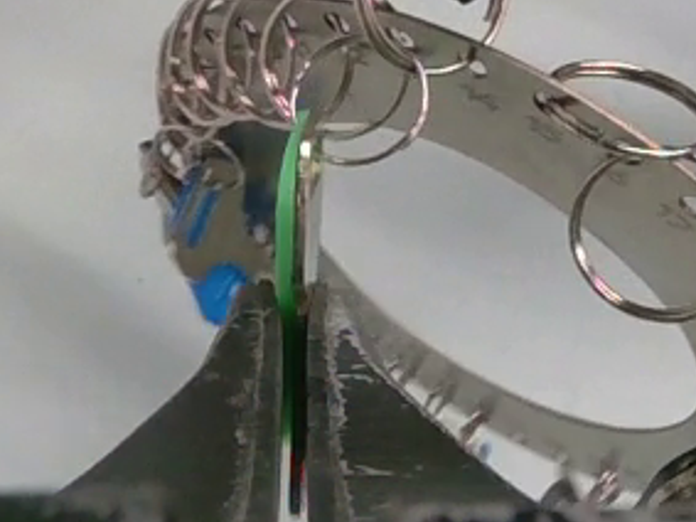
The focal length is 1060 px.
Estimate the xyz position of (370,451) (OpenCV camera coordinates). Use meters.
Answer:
(0.002, 0.016, 0.090)

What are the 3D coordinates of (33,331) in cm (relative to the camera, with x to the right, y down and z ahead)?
(-13.5, 3.0, 45.3)

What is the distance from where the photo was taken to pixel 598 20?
1.640ft

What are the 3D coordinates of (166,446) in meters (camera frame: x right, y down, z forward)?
(-0.016, 0.016, 0.091)

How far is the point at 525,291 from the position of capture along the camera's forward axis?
44.1cm

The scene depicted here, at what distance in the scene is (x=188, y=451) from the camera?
89 mm

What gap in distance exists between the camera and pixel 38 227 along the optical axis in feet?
1.562

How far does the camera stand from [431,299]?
44.3 centimetres

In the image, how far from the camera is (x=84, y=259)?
0.467m

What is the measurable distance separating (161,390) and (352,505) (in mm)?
368

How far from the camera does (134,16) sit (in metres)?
0.529

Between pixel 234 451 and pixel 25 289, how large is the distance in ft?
1.298

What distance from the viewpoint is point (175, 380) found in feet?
1.434

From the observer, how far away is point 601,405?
417mm
